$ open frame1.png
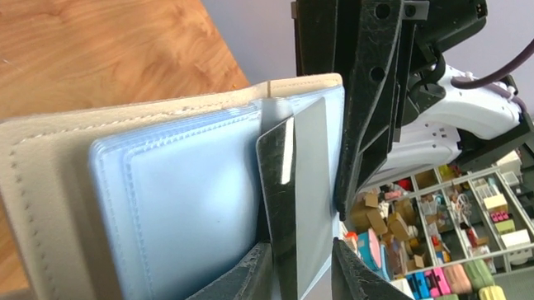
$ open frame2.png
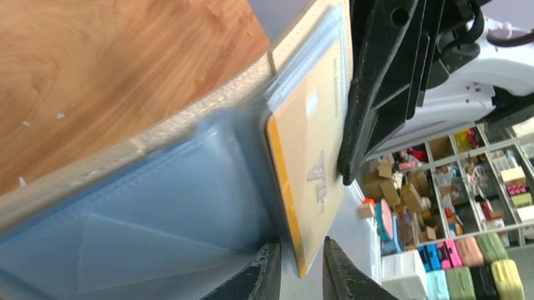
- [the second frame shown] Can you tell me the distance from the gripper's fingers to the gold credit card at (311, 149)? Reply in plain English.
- Straight-line range from the fingertips to the gold credit card at (311, 149): 4 centimetres.
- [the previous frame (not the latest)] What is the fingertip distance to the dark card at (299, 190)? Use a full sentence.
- Distance from the claw tips to the dark card at (299, 190) is estimated at 2 centimetres.
